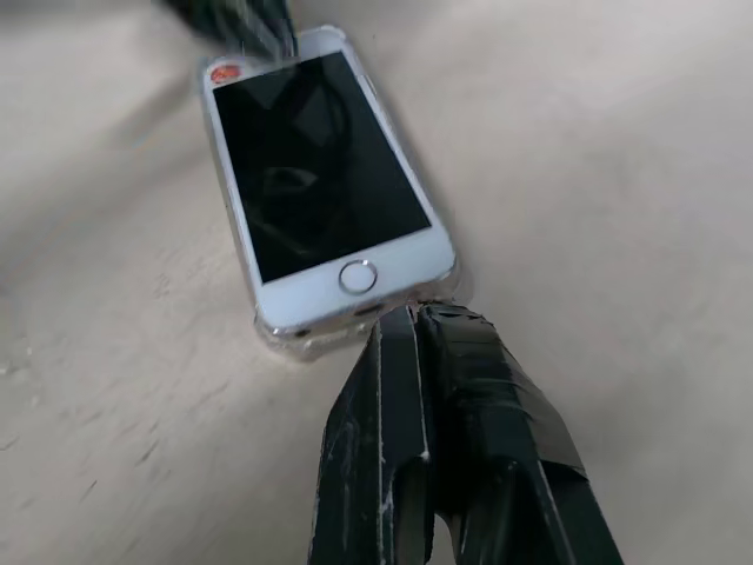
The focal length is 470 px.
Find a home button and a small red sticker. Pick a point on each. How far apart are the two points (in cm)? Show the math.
Home button: at (359, 273), depth ≈ 12.7 cm
Small red sticker: at (224, 73), depth ≈ 16.4 cm
Offset in the image plane ≈ 8.7 cm
Depth offset = 16.4 - 12.7 = 3.7 cm
Distance = √(offset in the image plane² + depth offset²) = √(8.7² + 3.7²) = 9.5 cm
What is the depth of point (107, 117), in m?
0.174
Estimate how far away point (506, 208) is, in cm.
14.8
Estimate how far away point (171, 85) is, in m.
0.178
